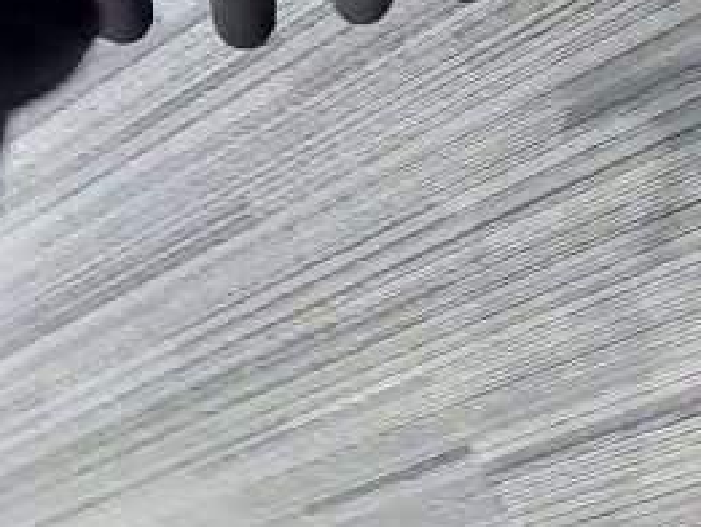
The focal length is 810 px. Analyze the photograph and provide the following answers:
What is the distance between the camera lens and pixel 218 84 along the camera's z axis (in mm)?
579

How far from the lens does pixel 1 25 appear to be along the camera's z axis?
5.8 centimetres

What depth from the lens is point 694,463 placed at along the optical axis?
0.513 m

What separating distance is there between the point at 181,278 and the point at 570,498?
299 millimetres

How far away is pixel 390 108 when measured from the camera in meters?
0.542

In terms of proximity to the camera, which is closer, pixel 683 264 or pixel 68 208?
pixel 683 264

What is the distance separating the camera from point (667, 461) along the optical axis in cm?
51.5

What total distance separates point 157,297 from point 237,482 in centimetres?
14.7

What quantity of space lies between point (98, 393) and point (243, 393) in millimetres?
127

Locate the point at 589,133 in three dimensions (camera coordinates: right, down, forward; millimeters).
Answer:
(145, -80, 510)

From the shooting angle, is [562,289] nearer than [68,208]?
Yes

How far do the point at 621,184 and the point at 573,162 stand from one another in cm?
3.0

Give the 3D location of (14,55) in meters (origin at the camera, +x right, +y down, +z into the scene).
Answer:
(-0.026, -0.016, 0.060)

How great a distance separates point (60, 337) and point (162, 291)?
0.105m

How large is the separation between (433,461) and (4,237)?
0.384 meters

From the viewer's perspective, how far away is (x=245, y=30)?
172mm

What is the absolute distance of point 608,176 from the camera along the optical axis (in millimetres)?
509

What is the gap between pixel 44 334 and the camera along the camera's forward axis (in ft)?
2.128

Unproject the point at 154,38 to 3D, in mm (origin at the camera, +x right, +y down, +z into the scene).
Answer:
(-148, -170, 594)

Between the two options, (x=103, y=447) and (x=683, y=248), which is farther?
(x=103, y=447)

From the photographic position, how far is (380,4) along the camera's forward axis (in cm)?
19.5
